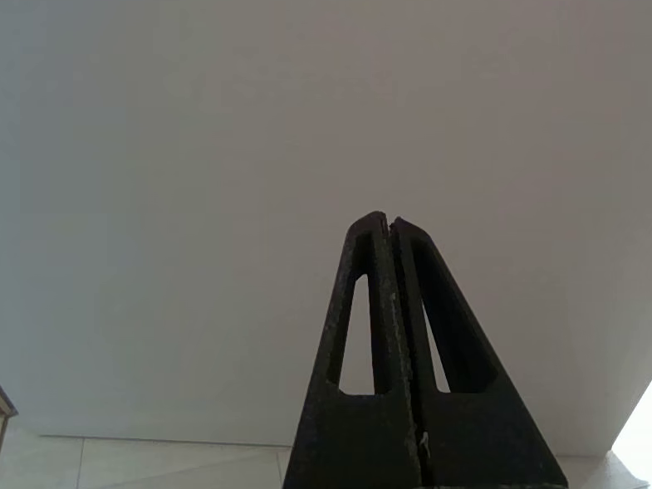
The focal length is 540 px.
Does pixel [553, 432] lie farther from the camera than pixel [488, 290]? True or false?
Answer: True.
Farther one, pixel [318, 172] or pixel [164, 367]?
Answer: Pixel [164, 367].
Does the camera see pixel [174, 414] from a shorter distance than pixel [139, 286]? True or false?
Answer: False.
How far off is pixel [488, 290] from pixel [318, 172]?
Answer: 24.7 cm.
